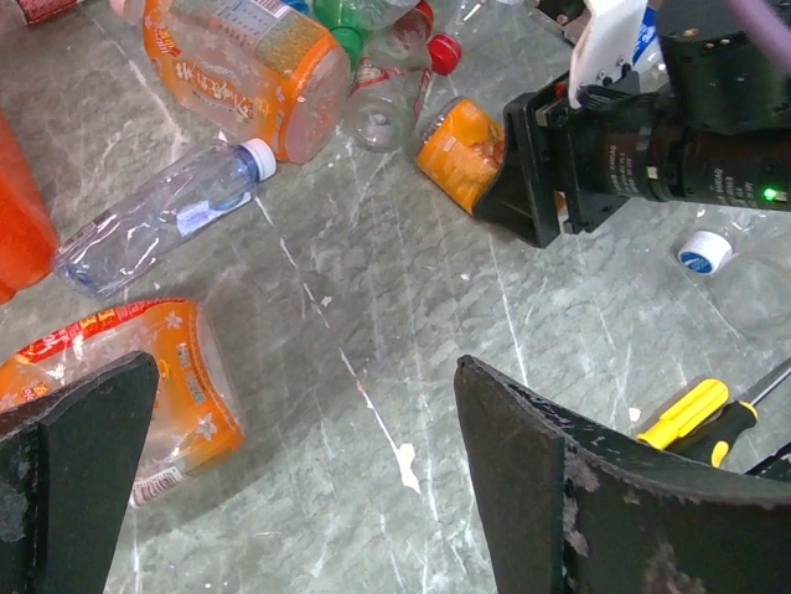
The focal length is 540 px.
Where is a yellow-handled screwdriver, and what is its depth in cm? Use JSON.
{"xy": [704, 447], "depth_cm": 36.2}
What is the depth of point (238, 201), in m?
0.40
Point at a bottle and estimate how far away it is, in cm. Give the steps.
Location: (205, 185)
Endpoints: (66, 282), (265, 143)
Size in pixels = √((265 − 66)² + (282 − 143)²) = 243 px
True size ≈ 17.6 cm
Distance from the camera = focal length × true size ÷ size in pixels = 540 × 17.6 ÷ 243 = 39.1 cm
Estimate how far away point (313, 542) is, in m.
0.35
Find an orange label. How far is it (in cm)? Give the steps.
Location: (464, 149)
Endpoints: (442, 186), (491, 119)
Size in pixels = √((491 − 442)² + (186 − 119)²) = 83 px
True size ≈ 6.0 cm
Distance from the camera = focal length × true size ÷ size in pixels = 540 × 6.0 ÷ 83 = 39.0 cm
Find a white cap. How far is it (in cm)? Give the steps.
Location: (704, 253)
Endpoints: (689, 240), (722, 266)
Size in pixels = √((722 − 689)² + (266 − 240)²) = 42 px
True size ≈ 3.1 cm
Distance from the camera = focal length × true size ÷ size in pixels = 540 × 3.1 ÷ 42 = 39.9 cm
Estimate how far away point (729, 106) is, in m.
0.23
